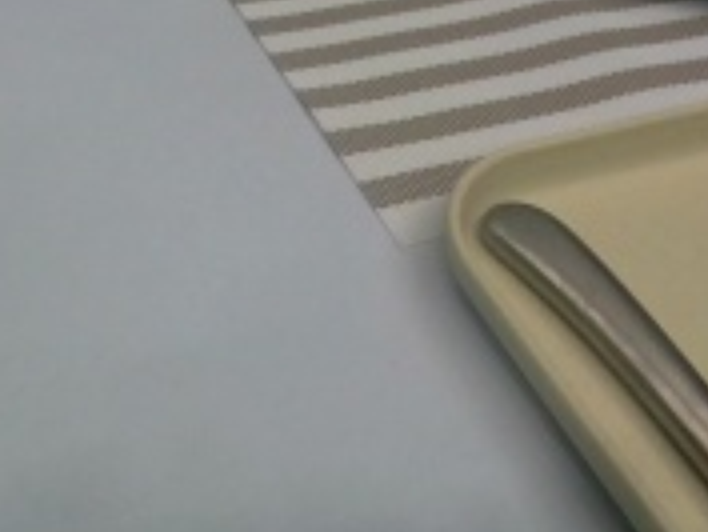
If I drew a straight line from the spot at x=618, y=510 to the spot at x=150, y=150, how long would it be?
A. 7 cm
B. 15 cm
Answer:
B.
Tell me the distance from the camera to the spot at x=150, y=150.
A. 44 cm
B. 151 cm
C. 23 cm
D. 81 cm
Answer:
C.
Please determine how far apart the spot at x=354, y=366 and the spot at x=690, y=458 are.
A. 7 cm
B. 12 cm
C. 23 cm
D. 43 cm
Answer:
A.
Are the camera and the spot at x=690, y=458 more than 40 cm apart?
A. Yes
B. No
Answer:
B.
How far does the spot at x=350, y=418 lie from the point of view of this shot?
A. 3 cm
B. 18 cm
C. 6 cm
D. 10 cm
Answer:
B.
